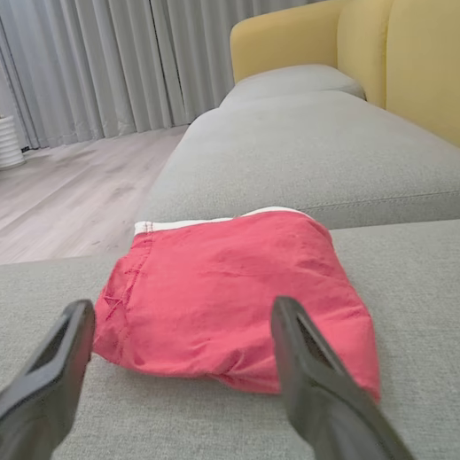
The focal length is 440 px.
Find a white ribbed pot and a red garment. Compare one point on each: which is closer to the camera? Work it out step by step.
White ribbed pot: pixel (9, 159), depth ≈ 331.7 cm
Red garment: pixel (198, 280), depth ≈ 28.5 cm
Comparison: 28.5 < 331.7
Closer to the camera: red garment
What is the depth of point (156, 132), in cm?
359.2
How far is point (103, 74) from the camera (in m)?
3.623
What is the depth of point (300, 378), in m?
0.081
